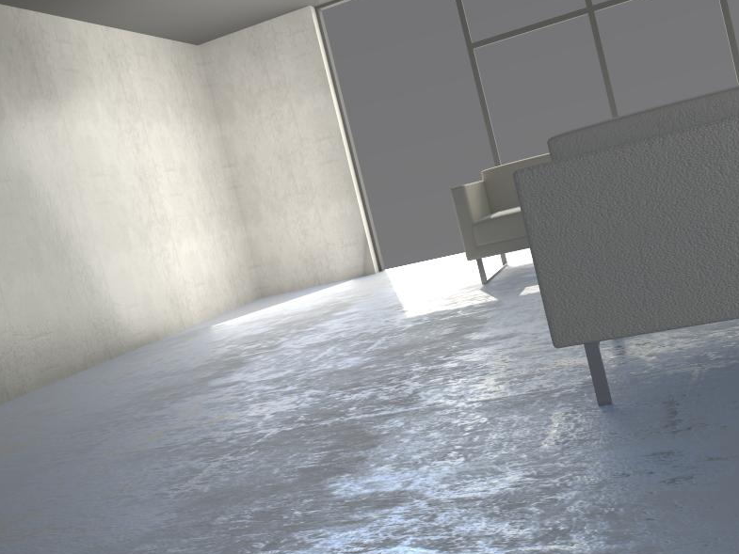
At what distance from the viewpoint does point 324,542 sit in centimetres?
158

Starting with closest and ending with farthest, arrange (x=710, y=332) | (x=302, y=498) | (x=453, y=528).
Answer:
(x=453, y=528), (x=302, y=498), (x=710, y=332)

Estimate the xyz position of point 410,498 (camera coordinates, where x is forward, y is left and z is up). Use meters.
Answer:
(1.71, -0.08, -0.45)

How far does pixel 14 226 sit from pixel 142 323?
4.45ft

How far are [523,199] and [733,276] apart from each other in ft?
1.59

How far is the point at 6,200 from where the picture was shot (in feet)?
16.7

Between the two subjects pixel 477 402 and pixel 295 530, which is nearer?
pixel 295 530

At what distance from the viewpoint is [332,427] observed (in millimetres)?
2424

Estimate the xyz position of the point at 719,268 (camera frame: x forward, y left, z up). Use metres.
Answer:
(1.88, -0.77, 0.02)

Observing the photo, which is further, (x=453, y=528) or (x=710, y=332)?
(x=710, y=332)

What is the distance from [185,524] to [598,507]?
915mm

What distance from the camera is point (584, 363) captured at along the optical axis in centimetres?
248

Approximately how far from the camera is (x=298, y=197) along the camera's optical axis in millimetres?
7761

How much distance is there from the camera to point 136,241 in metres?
6.31

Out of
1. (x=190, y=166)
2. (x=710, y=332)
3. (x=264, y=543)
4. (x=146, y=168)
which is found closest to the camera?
(x=264, y=543)

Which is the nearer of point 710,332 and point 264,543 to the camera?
point 264,543

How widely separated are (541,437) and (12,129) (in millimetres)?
4516

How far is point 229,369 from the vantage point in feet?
13.2

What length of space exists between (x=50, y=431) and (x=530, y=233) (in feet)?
7.86

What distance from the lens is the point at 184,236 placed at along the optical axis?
6.96 metres

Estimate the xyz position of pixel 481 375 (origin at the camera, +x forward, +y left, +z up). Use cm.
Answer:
(263, -35, -31)

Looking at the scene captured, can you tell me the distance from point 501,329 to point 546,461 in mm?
1611

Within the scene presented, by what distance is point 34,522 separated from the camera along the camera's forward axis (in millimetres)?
2170
